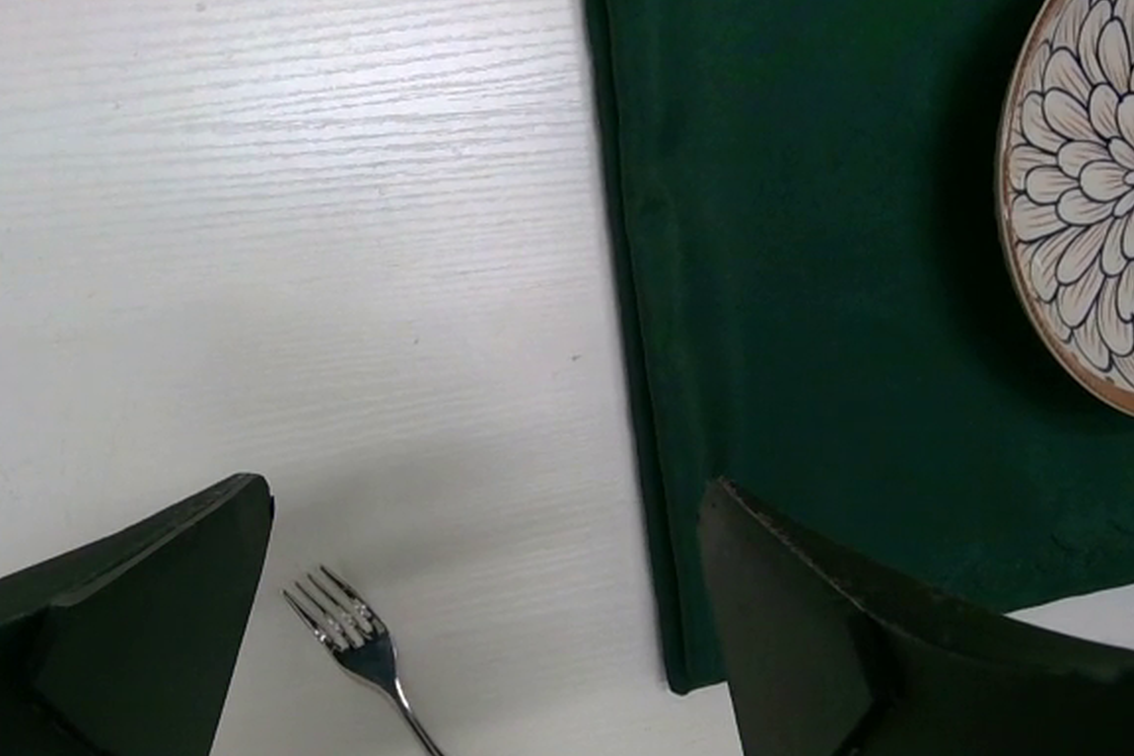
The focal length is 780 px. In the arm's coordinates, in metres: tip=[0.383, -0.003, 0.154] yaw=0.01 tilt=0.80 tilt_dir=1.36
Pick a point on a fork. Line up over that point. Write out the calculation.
Fork: pixel (332, 608)
Where the gripper would land: (411, 412)
Error right in the picture ≈ -0.031 m
Error up in the picture ≈ -0.074 m
Picture right, in the arm's axes = (cos(yaw), sin(yaw)) = (cos(0.01), sin(0.01)) = (1.000, 0.010)
Picture up, in the arm's axes = (-sin(yaw), cos(yaw)) = (-0.010, 1.000)
Move = error right · picture right + error up · picture up = -0.031 · (1.000, 0.010) + (-0.074) · (-0.010, 1.000) = (-0.030, -0.074) m
New position = tip + move = (0.383, -0.003) + (-0.030, -0.074) = (0.353, -0.077) m
Length of the move = √((-0.030)² + (-0.074)²) = 0.080 m
Lined up to begin with (within 0.02 m)? 0.080 ≥ 0.02, so no
